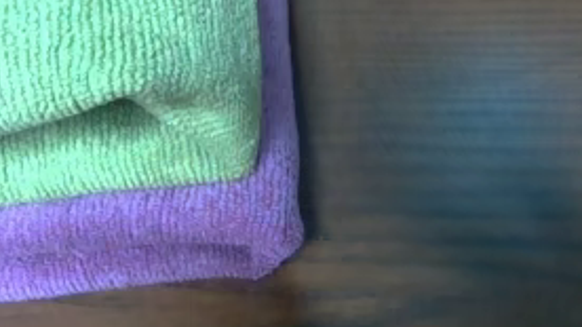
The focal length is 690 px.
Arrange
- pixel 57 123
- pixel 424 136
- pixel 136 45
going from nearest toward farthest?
pixel 136 45 → pixel 57 123 → pixel 424 136

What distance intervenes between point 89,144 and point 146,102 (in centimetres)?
2.6

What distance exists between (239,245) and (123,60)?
0.064 meters

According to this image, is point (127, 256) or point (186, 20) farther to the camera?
point (127, 256)

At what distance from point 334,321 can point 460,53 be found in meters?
0.097

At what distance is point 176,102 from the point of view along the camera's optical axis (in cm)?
14.8

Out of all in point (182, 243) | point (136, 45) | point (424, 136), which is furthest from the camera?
point (424, 136)

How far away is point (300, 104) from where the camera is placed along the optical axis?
21.9 cm

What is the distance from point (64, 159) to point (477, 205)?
0.111m

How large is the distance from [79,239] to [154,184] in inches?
0.98

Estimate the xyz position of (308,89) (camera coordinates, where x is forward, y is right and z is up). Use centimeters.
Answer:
(22.1, 0.6, 2.4)

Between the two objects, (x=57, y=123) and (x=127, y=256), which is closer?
(x=57, y=123)

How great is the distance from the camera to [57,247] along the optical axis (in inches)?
7.13

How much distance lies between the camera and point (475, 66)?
0.218 m

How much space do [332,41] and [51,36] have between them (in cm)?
11.1

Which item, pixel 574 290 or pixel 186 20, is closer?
pixel 186 20

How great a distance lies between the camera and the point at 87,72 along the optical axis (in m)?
0.136

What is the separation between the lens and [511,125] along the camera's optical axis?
0.675ft

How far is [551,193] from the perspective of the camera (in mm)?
193

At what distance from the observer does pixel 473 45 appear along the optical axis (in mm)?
221

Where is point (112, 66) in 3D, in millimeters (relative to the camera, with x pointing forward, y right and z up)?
(136, -34, 19)

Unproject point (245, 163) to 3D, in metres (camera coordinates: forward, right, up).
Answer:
(0.171, -0.011, 0.000)

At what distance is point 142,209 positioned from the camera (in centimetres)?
17.3
